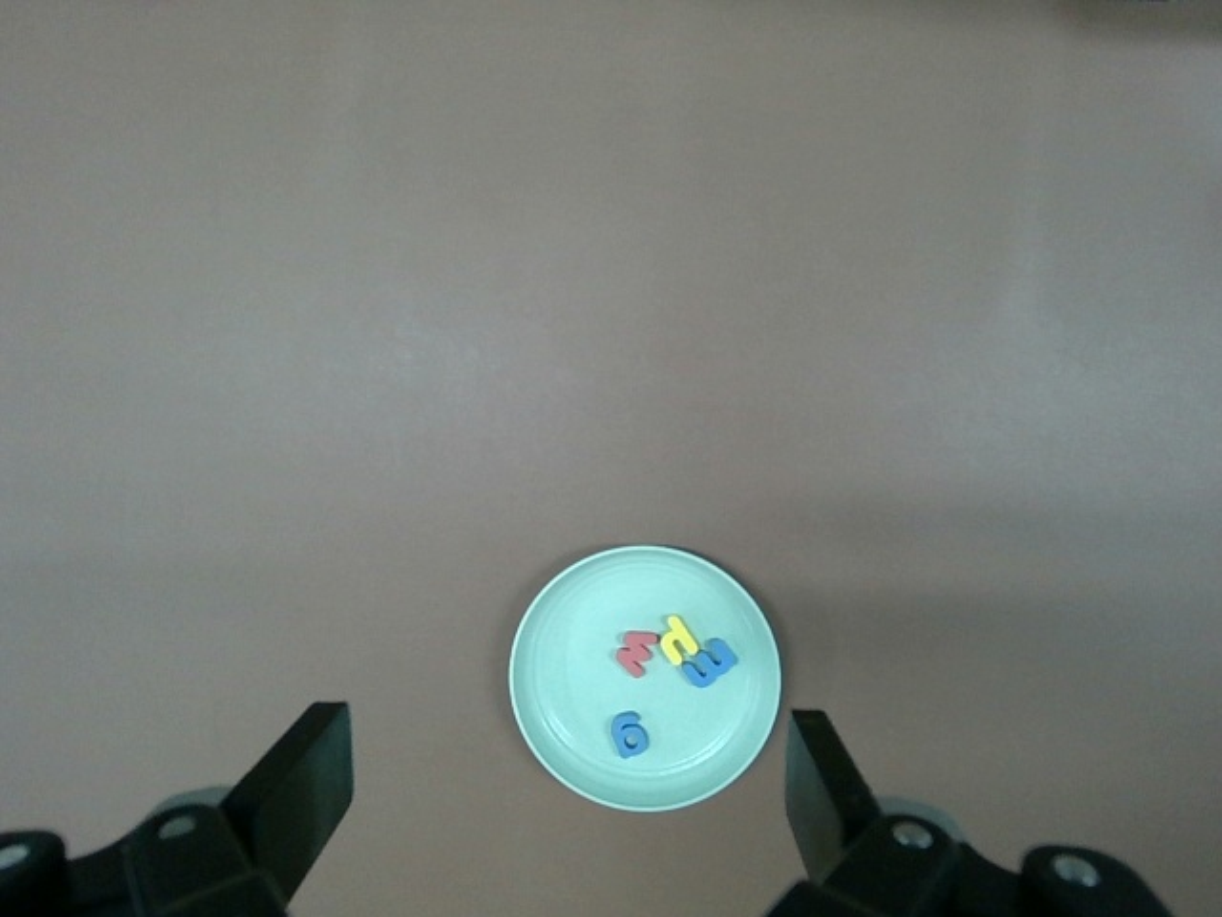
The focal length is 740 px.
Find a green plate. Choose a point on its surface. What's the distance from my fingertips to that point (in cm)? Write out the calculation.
Where the fingertips would meet: at (570, 746), depth ≈ 16.4 cm
Green plate: at (652, 740), depth ≈ 56.7 cm
Ahead = object depth - fingertip depth = 56.7 - 16.4 = 40.3 cm
Right of the fingertips ≈ 3.7 cm
Down from the fingertips ≈ 14.8 cm
Total distance = √(ahead² + right² + down²) = √(40.3² + 3.7² + 14.8²) = 43.1 cm
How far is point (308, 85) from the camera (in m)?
0.561
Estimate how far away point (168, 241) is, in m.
0.571
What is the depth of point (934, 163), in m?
0.544
